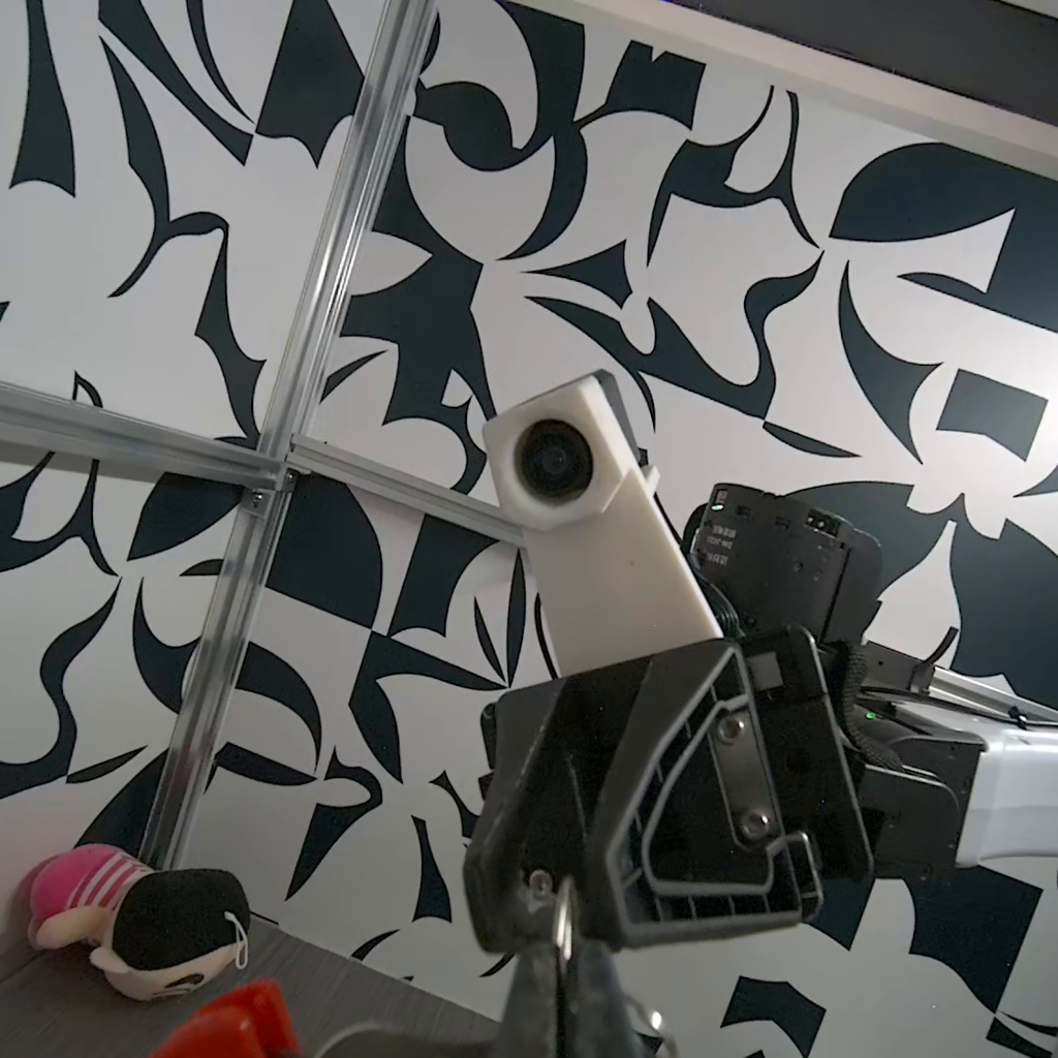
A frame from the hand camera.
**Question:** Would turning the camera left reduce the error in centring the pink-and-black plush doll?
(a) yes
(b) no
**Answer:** (a)

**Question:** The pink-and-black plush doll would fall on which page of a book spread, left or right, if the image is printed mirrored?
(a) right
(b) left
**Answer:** (a)

